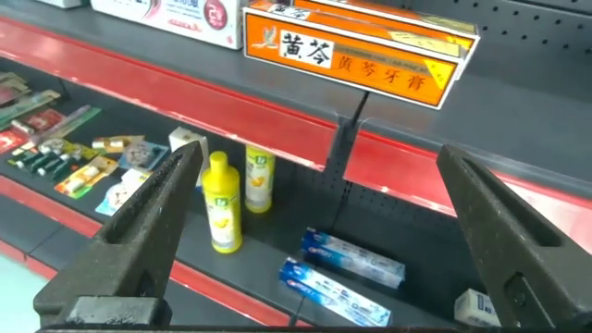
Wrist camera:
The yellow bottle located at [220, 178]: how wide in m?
about 0.055 metres

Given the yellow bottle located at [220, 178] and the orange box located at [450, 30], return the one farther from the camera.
the yellow bottle

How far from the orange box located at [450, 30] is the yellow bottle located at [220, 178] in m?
about 0.353 metres

